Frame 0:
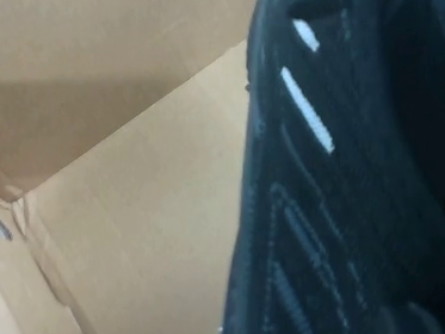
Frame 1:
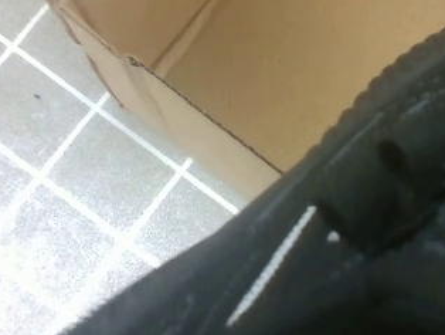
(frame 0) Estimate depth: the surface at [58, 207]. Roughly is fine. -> 43 cm
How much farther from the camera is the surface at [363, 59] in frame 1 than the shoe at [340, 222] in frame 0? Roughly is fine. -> 25 cm
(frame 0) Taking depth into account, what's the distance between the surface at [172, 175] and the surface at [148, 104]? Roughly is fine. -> 5 cm
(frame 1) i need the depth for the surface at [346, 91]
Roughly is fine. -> 38 cm
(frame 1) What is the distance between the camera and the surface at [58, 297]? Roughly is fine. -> 37 cm
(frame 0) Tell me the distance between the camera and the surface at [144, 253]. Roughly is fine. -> 40 cm
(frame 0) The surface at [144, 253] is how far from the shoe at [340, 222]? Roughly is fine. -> 28 cm
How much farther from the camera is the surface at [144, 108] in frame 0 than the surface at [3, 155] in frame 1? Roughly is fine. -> 6 cm
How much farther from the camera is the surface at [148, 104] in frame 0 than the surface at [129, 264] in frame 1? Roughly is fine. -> 8 cm
